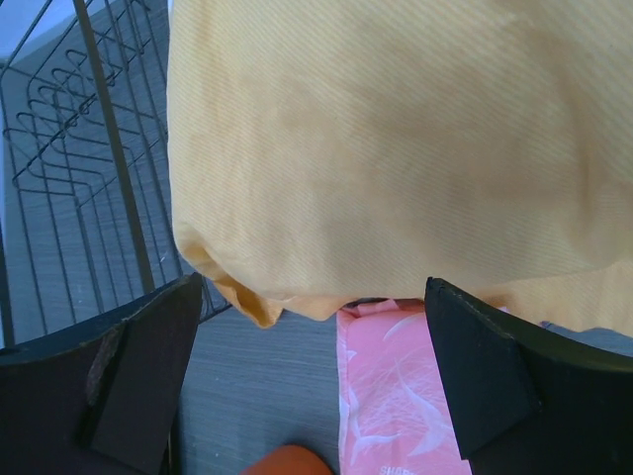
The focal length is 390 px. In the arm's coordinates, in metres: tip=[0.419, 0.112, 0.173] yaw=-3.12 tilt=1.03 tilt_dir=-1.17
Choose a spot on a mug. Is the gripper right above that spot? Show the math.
Mug: pixel (292, 460)
Spot straight below the gripper: (388, 275)
Offset right in the picture ~ -0.099 m
Offset up in the picture ~ -0.153 m
Picture right, in the arm's axes = (cos(yaw), sin(yaw)) = (cos(-3.12), sin(-3.12)) = (-1.000, -0.022)
Picture up, in the arm's axes = (-sin(yaw), cos(yaw)) = (0.022, -1.000)
Move = offset right * picture right + offset up * picture up = -0.099 * (-1.000, -0.022) + (-0.153) * (0.022, -1.000) = (0.096, 0.155) m
New position = tip + move = (0.419, 0.112) + (0.096, 0.155) = (0.515, 0.267) m
Length of the move = sqrt(0.096**2 + 0.155**2) = 0.182 m
Lined up (within 0.02 m)? 0.182 >= 0.02, so no
